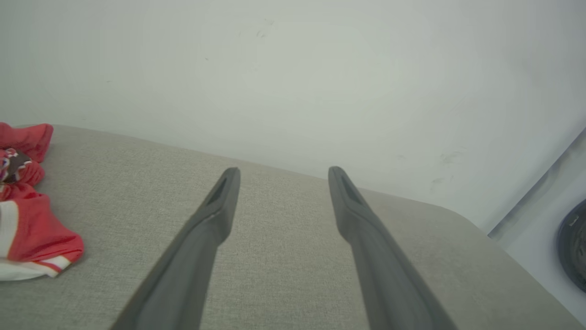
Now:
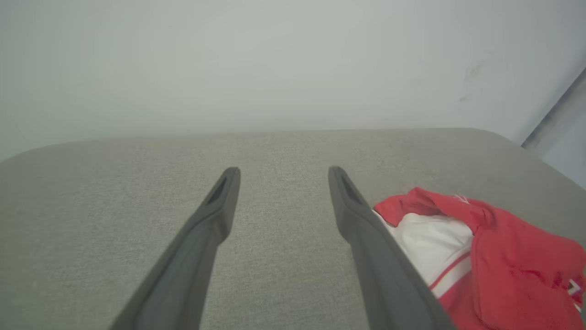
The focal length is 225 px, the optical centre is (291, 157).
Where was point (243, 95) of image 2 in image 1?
[250, 130]
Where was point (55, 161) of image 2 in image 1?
[69, 138]
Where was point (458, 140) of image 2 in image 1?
[428, 212]
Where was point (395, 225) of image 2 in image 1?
hidden
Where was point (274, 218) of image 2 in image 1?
[260, 233]
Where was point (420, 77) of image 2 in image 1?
[402, 153]
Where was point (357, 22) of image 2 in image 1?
[358, 96]
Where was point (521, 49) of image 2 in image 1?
[488, 149]
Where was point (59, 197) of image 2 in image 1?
[67, 168]
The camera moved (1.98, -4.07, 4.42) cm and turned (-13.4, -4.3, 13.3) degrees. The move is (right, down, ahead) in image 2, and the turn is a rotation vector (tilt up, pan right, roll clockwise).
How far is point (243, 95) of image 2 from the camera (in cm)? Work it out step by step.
Same point in image 1: (250, 130)
Lens distortion: small
Without the rotation = (250, 130) rotated by (13.4, 4.3, -13.3) degrees = (254, 84)
Parallax in x = 254 - 243 = 11 px
Pixels from centre = 254 - 291 = -37 px
Depth = (focal length × move right - pixels from centre × move ahead) / parallax = (225 × 1.98 - (-37) × 4.42) / 11 = (445.5 - (-163.54)) / 11 = 609.04 / 11 = 55.4 cm
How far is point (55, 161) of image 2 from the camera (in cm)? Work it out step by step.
Same point in image 1: (69, 138)
Lens distortion: too large to triangulate
Depth by eye ≈ 33.8 cm
